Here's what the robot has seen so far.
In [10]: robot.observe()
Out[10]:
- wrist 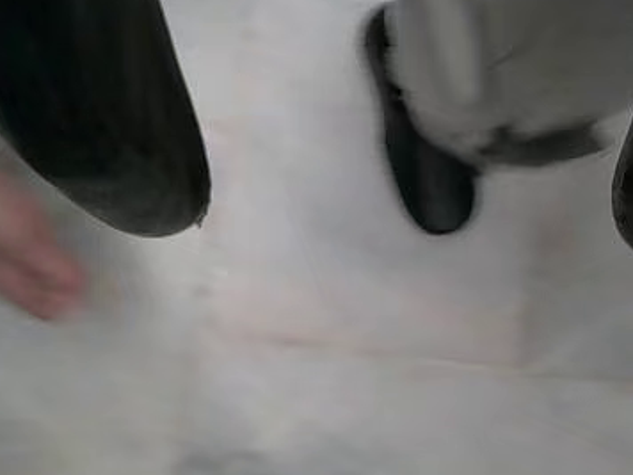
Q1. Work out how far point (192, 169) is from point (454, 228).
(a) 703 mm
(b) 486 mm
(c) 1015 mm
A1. b

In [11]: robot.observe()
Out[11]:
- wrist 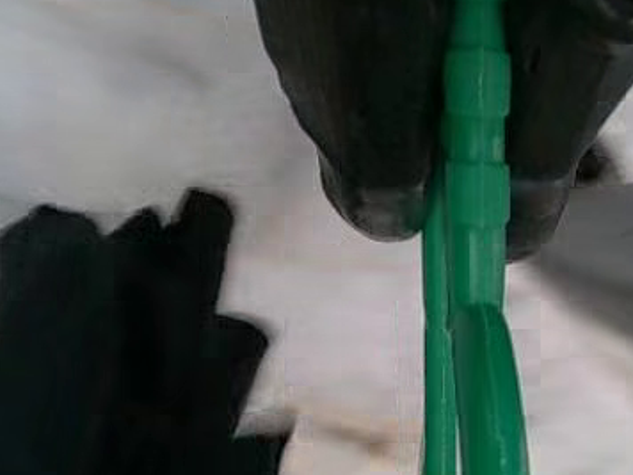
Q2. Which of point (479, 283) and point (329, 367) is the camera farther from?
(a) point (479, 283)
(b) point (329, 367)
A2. b

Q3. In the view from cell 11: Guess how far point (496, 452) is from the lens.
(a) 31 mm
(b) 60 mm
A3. b

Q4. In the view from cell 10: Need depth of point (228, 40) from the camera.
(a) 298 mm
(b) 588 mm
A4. b

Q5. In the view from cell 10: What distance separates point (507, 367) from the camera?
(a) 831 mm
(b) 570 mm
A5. b

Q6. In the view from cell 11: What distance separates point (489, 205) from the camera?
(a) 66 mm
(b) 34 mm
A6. a

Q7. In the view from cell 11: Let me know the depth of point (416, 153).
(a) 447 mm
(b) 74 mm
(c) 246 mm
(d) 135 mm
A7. b

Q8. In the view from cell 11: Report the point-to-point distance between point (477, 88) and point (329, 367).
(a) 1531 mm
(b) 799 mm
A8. b

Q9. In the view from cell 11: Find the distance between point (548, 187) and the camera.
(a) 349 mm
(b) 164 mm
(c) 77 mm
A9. c

